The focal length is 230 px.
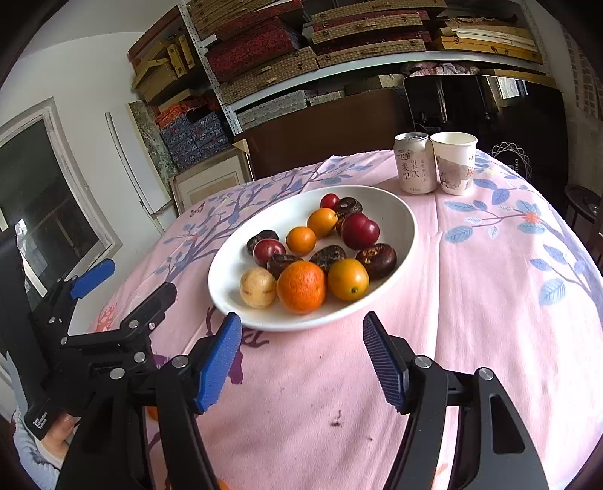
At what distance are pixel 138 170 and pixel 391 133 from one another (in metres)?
1.515

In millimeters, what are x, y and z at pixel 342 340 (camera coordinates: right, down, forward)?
(34, 73, 191)

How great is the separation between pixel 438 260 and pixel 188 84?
1.772 m

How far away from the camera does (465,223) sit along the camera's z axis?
0.763 feet

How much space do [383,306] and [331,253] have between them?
0.247 feet

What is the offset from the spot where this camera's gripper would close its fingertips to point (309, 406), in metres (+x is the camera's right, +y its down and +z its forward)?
(0.004, 0.079, 0.024)

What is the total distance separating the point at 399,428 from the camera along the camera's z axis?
0.376 feet

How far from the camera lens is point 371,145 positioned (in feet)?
3.266

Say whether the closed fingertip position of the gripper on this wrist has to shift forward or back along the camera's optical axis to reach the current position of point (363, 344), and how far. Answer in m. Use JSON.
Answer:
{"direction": "forward", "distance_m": 0.052}

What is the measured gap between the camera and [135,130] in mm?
1081

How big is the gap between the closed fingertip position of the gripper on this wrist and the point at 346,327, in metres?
0.085

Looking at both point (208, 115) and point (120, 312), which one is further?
point (208, 115)

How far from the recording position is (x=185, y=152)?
135.4 cm

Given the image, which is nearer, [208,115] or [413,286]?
[413,286]

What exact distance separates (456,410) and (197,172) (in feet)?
5.052

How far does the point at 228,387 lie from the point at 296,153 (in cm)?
115.0

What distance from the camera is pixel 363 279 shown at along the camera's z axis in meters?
0.190

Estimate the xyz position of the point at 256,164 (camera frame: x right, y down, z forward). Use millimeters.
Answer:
(-262, -515, 1208)

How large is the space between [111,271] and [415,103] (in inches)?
43.86

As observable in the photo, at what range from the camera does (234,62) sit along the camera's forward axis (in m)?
0.794

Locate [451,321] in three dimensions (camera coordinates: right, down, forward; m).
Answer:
(0.123, 0.053, 0.160)

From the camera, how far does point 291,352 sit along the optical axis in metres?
0.199

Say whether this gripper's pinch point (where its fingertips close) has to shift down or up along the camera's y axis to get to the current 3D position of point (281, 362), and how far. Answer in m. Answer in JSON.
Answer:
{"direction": "down", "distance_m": 0.058}

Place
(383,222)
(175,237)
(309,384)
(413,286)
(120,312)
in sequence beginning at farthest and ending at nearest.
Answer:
(175,237), (120,312), (383,222), (413,286), (309,384)

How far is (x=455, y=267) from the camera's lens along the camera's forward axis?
0.645ft

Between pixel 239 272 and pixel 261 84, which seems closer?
pixel 239 272

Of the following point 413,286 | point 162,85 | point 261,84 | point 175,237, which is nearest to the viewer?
point 413,286
